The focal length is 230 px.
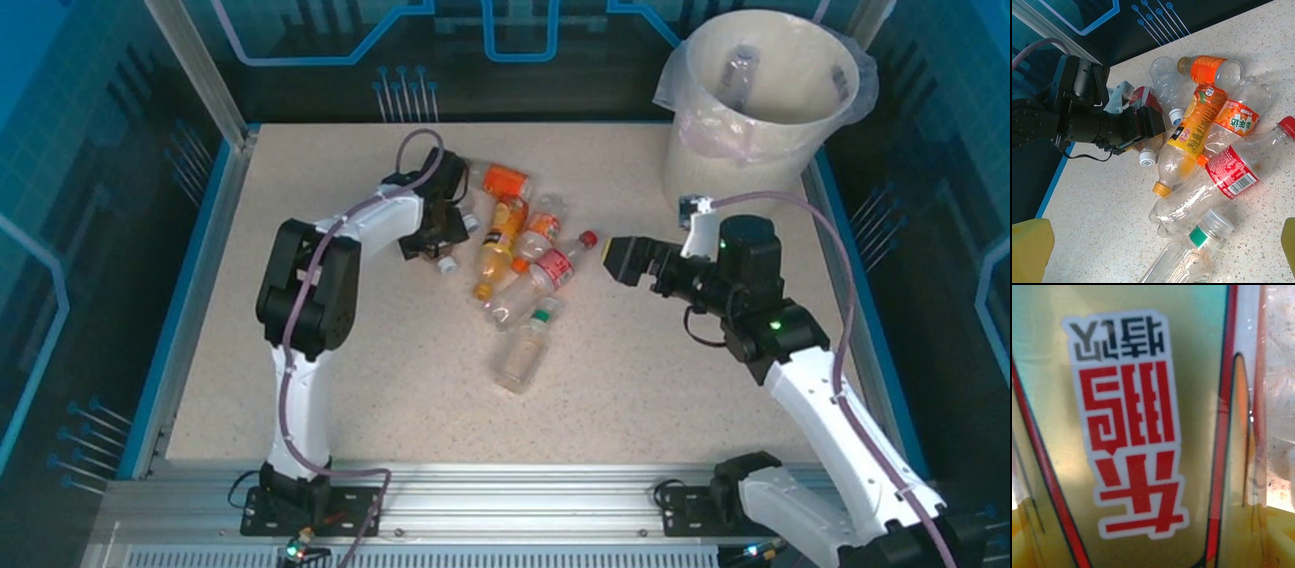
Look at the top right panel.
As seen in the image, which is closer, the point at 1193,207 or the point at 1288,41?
the point at 1193,207

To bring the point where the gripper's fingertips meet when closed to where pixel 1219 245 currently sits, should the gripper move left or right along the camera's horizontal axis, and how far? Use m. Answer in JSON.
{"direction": "right", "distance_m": 0.078}

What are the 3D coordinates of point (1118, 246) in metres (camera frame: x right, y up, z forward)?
(-0.065, -0.200, 0.438)

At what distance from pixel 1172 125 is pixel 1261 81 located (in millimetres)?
178

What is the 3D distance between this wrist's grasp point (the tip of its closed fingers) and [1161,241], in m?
0.317

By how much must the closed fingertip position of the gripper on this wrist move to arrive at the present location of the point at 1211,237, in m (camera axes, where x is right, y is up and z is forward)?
(0.067, -0.084, 0.189)

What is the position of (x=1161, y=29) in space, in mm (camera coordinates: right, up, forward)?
(21, 314, 645)

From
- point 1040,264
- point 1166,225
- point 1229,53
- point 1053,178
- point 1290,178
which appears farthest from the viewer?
point 1053,178

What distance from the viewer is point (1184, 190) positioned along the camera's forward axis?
333 mm

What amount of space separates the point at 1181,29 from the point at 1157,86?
0.769 feet

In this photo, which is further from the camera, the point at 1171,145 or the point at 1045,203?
the point at 1045,203

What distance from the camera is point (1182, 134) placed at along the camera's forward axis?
0.374 metres

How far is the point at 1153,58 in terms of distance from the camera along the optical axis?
680mm

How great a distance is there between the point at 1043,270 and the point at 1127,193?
1.339 feet

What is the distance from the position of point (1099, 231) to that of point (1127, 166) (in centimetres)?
15.4

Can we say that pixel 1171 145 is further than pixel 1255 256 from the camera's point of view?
Yes

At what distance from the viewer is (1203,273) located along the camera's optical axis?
291 millimetres

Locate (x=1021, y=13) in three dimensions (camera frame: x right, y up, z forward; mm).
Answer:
(-411, 401, 735)

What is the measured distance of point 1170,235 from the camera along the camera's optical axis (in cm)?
33.3

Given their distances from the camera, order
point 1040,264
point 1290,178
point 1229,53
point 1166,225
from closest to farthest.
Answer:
1. point 1040,264
2. point 1290,178
3. point 1166,225
4. point 1229,53

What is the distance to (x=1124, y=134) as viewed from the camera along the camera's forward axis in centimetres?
39.8

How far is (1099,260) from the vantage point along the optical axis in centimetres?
45.7

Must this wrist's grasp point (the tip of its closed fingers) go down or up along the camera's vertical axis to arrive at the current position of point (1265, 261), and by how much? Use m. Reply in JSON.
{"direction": "down", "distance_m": 0.109}

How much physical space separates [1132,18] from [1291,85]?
0.479 meters

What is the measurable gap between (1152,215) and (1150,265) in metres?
0.097

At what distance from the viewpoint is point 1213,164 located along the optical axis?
12.00 inches

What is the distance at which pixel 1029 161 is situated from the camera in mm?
758
